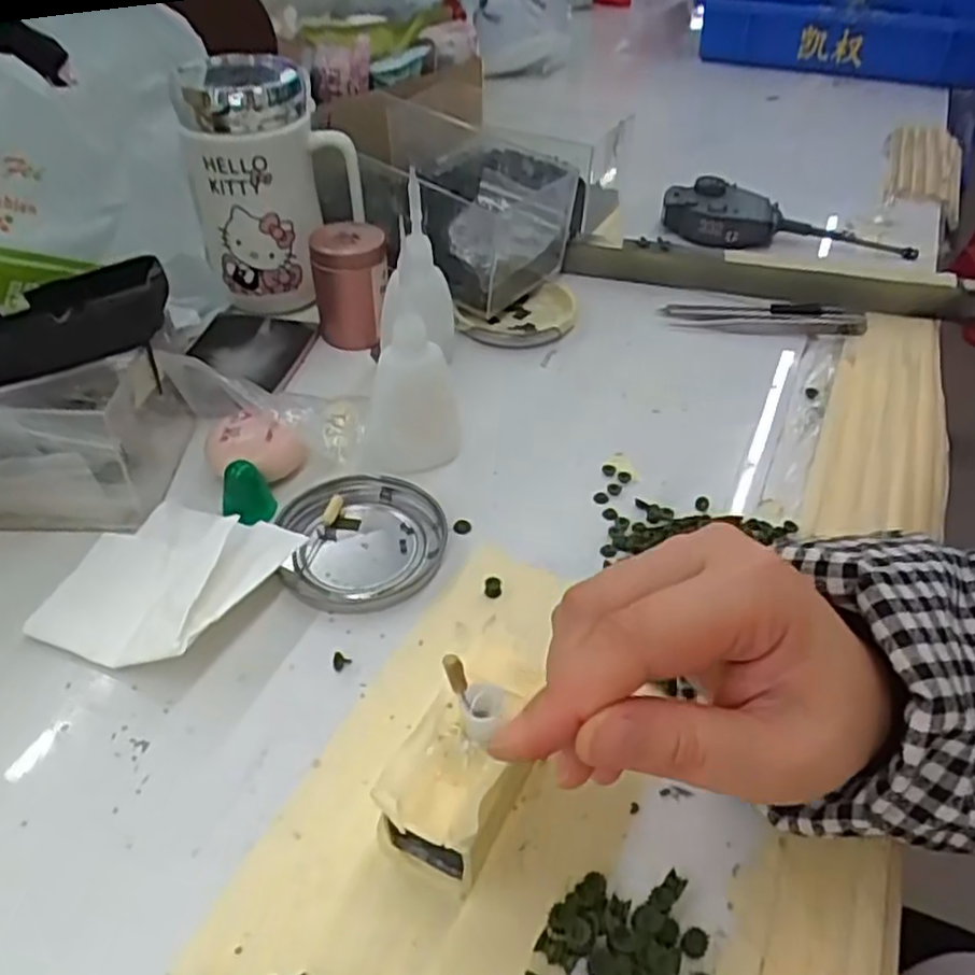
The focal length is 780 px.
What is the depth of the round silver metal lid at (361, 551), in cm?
36.3
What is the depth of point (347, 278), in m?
0.455
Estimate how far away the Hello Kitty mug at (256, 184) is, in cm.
48.5
